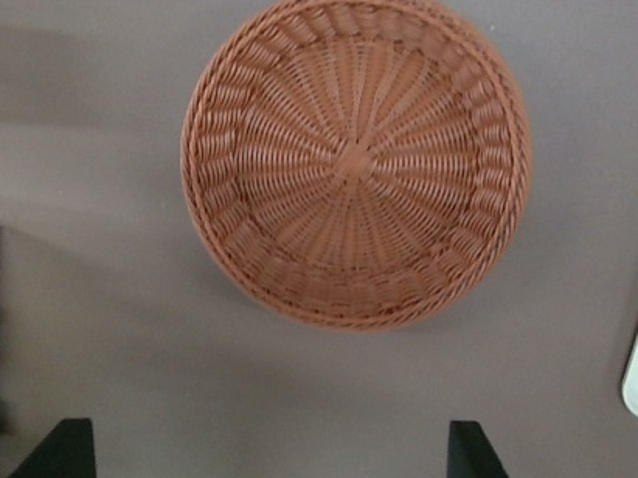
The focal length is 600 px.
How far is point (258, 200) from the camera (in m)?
0.561
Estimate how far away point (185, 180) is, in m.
0.520
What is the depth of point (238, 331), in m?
0.611
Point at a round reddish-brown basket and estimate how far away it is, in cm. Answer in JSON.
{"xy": [356, 135], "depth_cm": 53.7}
